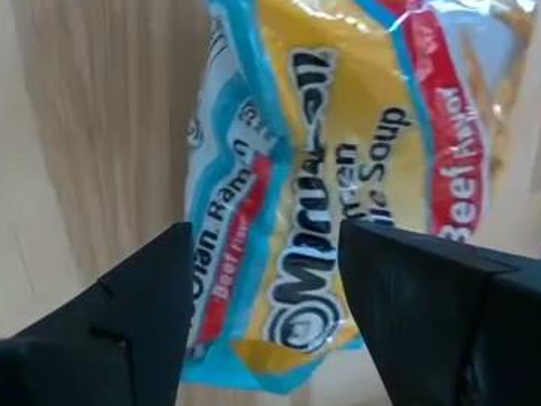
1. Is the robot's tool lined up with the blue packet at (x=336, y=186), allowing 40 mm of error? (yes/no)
Yes
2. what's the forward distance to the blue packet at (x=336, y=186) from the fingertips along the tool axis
0.7 in
